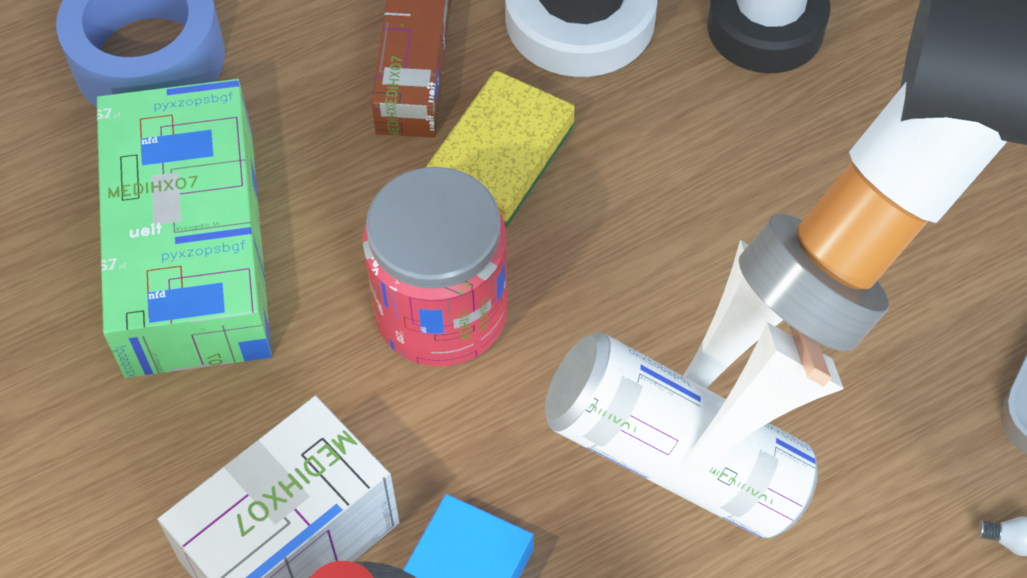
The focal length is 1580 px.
(1) Can you measure the bulb located at (1006, 534) to the can located at (665, 428), in cm?
Solution: 31.9 cm.
(2) How far away does the can located at (665, 428) sit from the point where this was shot, in cm?
Solution: 75.0 cm.
(3) Distance of the spot at (260, 287) from camera < 300 cm?
Solution: Yes.
(4) is the camera less than 38 cm away from the box located at (285, 504)
Solution: No.
(5) Please estimate how far the box located at (285, 504) lies from the spot at (382, 260). In cm, please.
Solution: 15.6 cm.
(6) 60 cm — is the bulb located at (1006, 534) closer than that to the camera?
Solution: No.
